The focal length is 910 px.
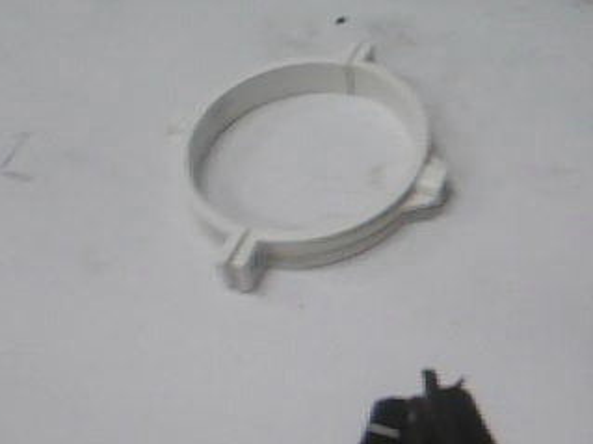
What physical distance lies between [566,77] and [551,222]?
9.8cm

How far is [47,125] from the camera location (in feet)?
1.651

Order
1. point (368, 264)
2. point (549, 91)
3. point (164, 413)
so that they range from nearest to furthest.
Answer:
point (164, 413)
point (368, 264)
point (549, 91)

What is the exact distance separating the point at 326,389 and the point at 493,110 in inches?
6.96

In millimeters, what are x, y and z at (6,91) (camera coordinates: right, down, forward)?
(-156, -71, 524)

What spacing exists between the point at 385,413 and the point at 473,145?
14.16 inches

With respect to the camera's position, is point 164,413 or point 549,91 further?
point 549,91

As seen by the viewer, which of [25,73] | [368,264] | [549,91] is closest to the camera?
[368,264]

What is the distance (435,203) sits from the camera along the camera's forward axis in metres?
0.425

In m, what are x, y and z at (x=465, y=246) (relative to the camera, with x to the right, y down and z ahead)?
(0.078, 0.011, 0.415)

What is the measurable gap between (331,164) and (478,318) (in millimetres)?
116

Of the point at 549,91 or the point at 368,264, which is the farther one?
the point at 549,91

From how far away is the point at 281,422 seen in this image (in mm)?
375

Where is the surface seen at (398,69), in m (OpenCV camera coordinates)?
(0.055, -0.083, 0.495)

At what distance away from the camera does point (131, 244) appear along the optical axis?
445 millimetres

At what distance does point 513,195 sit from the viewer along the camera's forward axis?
42.9cm

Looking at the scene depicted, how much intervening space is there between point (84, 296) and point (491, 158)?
202 millimetres

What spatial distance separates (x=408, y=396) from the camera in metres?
0.373

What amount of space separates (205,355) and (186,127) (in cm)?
12.1

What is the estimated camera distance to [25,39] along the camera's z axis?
0.549 meters

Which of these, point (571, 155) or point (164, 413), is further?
point (571, 155)

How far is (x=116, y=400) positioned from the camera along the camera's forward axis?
0.393 metres

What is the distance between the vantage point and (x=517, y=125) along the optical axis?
0.457 meters
